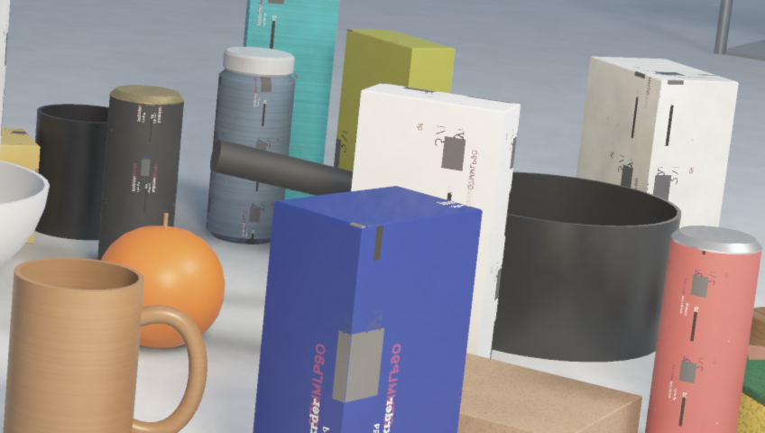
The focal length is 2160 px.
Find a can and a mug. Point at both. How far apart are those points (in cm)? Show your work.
Can: pixel (140, 161), depth: about 153.1 cm
Mug: pixel (87, 349), depth: about 109.9 cm
Gap in the image plane: about 10.9 cm
Depth gap = 153.1 - 109.9 = 43.2 cm
Distance = sqrt(gap in the image plane^2 + depth gap^2) = sqrt(10.9^2 + 43.2^2) = 44.6 cm
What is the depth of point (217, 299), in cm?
137.7
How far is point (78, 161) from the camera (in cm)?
164.0
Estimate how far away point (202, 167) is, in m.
1.973
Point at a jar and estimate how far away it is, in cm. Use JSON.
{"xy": [255, 124], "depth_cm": 166.9}
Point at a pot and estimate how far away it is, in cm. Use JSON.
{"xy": [545, 262], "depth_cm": 144.2}
